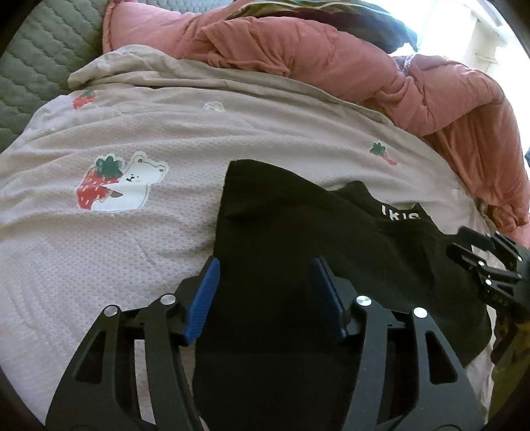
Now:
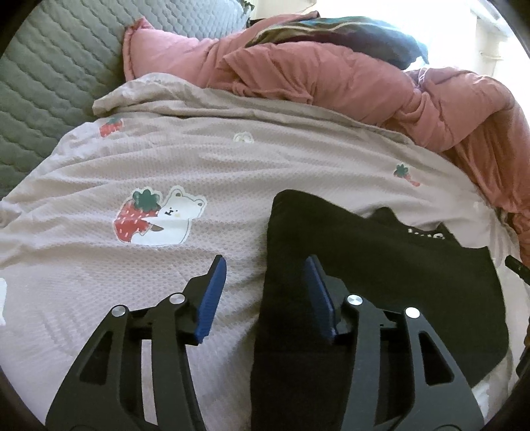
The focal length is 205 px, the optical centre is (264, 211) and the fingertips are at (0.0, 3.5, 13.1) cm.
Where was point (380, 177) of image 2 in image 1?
[353, 152]
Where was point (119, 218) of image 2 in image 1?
[82, 186]
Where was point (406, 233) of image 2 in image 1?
[380, 212]
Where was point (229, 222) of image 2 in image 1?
[188, 187]
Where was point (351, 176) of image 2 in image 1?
[322, 148]
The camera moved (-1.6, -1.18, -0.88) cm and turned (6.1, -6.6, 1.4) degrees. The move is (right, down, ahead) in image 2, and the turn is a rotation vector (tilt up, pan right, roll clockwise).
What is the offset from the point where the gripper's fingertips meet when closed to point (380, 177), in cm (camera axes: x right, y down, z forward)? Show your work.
Match in image 1: (353, 152)
Lens distortion: too large to triangulate
Estimated depth ~ 28.6 cm
Right of the camera ~ 18.4 cm
Down from the camera ~ -5.5 cm
Offset = (right, down, depth) - fingertips = (18.4, -5.5, 28.6) - (0.0, 3.5, 13.1) = (18.4, -9.0, 15.5) cm
Is that point where the fingertips would close? no
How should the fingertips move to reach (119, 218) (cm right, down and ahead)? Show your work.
Match in image 1: (82, 186)
Lens distortion: too large to triangulate
Estimated depth ~ 17.3 cm
Right of the camera ~ -15.0 cm
Down from the camera ~ 0.7 cm
Offset = (right, down, depth) - fingertips = (-15.0, 0.7, 17.3) - (0.0, 3.5, 13.1) = (-15.0, -2.8, 4.2) cm
Is that point where the fingertips would close? no
